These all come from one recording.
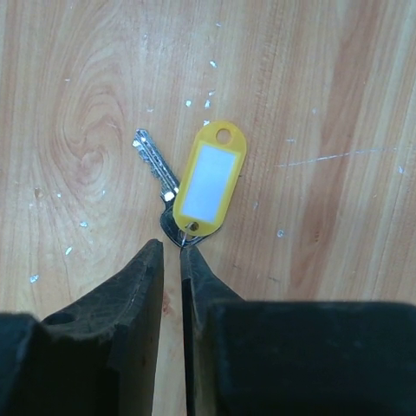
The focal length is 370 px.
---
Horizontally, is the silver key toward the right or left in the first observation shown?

left

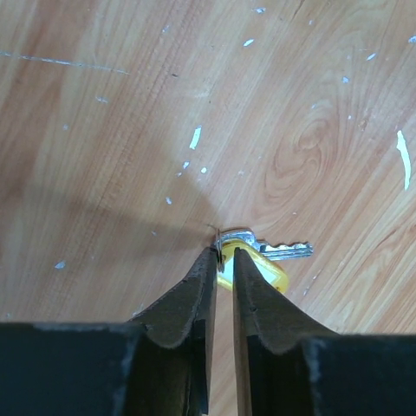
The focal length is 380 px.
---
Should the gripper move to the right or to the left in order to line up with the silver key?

right

